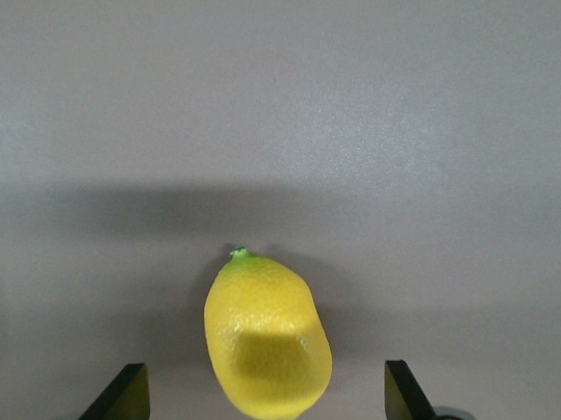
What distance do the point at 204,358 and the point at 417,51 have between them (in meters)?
0.219

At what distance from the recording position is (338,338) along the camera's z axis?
242 millimetres

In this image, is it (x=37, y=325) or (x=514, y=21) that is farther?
(x=37, y=325)

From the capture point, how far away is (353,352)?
9.53 inches

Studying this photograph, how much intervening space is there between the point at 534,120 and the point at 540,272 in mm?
91

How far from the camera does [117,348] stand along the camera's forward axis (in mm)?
245

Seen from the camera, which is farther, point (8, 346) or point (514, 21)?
point (8, 346)

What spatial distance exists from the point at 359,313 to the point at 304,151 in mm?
102

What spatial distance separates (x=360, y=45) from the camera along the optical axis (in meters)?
0.226

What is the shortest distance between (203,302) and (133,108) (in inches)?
4.69

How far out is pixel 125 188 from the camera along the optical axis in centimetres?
23.6

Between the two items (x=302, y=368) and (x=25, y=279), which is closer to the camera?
(x=302, y=368)

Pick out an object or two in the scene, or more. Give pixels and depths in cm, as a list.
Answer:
- lemon (268, 336): 18.2 cm

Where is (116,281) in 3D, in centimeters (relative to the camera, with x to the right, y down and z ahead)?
(-9.8, 4.3, 24.1)

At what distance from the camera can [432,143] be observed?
230 mm

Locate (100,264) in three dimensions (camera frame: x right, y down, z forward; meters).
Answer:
(-0.107, 0.033, 0.241)

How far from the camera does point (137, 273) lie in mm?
241

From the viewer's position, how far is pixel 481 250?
235mm
